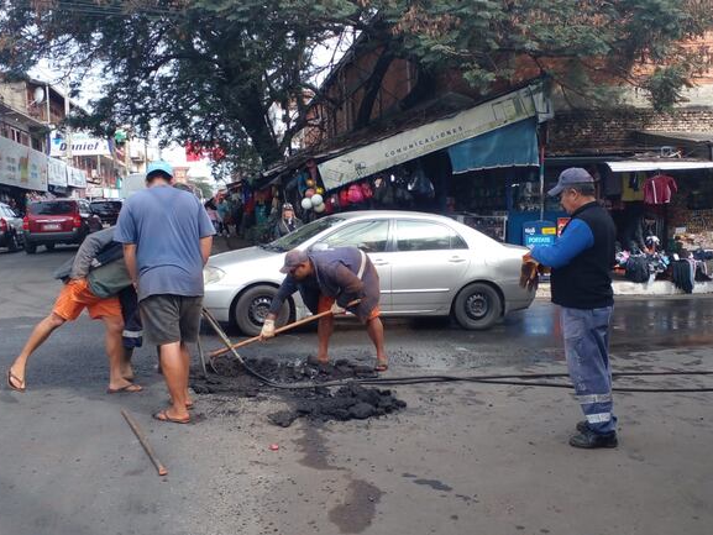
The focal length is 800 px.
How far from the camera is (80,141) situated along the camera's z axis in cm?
4954

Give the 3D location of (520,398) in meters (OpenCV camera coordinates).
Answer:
(1.28, 1.02, 6.22)

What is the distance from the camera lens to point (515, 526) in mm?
3867

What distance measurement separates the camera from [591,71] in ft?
50.0

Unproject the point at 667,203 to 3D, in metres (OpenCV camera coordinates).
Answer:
(5.97, -1.23, 15.26)

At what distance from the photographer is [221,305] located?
8.73 m

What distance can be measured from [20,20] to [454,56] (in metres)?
10.8

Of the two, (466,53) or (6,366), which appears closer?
(6,366)

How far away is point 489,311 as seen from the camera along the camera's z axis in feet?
31.7

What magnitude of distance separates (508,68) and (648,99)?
3755mm

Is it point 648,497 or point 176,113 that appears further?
point 176,113

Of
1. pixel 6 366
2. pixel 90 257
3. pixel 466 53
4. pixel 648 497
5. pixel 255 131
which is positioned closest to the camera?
pixel 648 497

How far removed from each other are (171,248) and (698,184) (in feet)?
42.0

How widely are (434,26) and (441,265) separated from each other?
16.7 feet

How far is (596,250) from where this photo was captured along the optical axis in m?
4.87

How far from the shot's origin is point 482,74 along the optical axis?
515 inches

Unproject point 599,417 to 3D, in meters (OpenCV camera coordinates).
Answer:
(1.49, 0.92, 4.88)

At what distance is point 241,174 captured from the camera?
23.4m

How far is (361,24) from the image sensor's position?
14750mm

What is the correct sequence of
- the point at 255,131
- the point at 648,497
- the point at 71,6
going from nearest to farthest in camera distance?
the point at 648,497 → the point at 71,6 → the point at 255,131

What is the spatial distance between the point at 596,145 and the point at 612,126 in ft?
1.85

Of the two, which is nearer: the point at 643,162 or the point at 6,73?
the point at 643,162

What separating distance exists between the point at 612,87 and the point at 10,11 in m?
13.4
